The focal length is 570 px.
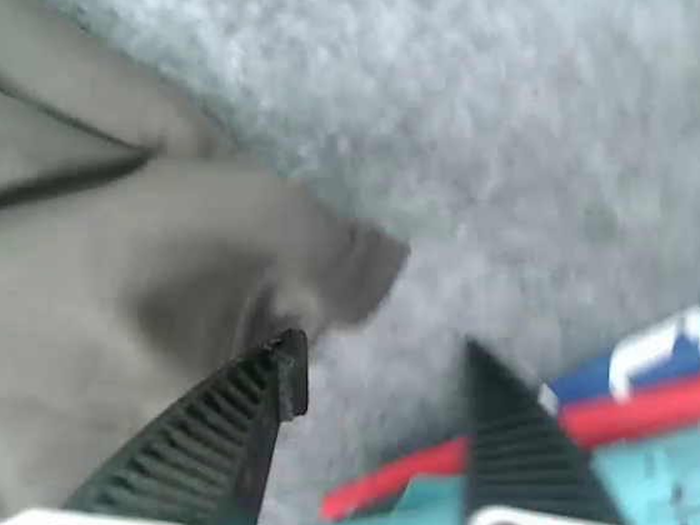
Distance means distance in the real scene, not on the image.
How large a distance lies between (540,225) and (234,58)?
0.092 m

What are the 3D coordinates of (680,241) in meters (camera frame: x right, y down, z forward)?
(0.091, -0.006, 0.159)

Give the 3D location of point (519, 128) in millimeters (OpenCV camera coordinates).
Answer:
(43, -34, 144)

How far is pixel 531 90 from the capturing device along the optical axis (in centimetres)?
14.0

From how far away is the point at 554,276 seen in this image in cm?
16.5

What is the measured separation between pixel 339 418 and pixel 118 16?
0.136 metres

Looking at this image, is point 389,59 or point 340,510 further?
point 340,510

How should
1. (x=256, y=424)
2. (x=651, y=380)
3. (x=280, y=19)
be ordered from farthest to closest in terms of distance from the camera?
(x=651, y=380) > (x=280, y=19) > (x=256, y=424)

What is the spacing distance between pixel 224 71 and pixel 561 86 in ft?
0.271

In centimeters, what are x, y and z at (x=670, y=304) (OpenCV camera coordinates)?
(9.3, 1.2, 16.8)

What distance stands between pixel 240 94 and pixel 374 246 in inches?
2.12

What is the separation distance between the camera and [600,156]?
0.147 meters

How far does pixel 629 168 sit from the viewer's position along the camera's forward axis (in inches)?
5.85

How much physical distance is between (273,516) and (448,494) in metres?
0.088

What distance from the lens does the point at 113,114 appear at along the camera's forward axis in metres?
0.127

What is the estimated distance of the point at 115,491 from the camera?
82mm

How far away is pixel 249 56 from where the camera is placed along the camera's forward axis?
136 millimetres

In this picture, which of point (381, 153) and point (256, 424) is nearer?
point (256, 424)

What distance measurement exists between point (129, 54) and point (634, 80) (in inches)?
4.78

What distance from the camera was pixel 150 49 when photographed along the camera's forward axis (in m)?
0.136

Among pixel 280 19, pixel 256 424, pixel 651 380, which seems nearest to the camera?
pixel 256 424

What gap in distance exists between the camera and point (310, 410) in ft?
0.628

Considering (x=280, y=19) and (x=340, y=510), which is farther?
(x=340, y=510)
